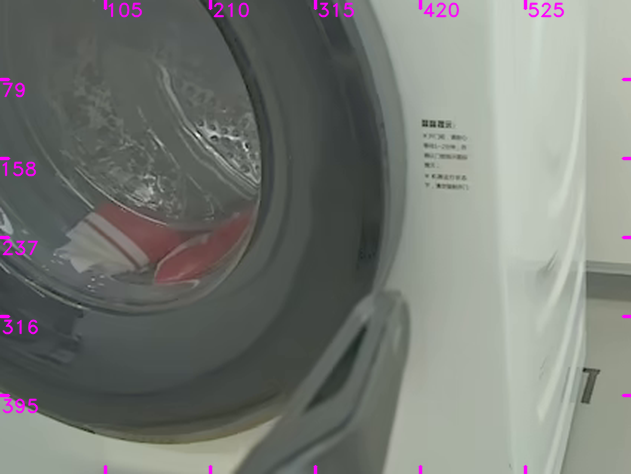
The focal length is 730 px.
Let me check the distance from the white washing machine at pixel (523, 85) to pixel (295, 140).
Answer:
roughly 15.2 cm
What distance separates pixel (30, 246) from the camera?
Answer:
roughly 68.1 cm
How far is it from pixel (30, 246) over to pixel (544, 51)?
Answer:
roughly 44.0 cm
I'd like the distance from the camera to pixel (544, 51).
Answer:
roughly 56.0 cm
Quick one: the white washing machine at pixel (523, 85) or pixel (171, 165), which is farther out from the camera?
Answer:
pixel (171, 165)
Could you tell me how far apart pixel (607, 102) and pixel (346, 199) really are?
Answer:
roughly 68.6 cm
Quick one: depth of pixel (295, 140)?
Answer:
roughly 48.7 cm
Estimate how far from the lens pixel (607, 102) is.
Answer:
roughly 101.2 cm
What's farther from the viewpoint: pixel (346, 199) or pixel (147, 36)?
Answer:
pixel (147, 36)
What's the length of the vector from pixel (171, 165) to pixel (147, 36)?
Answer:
roughly 11.5 cm
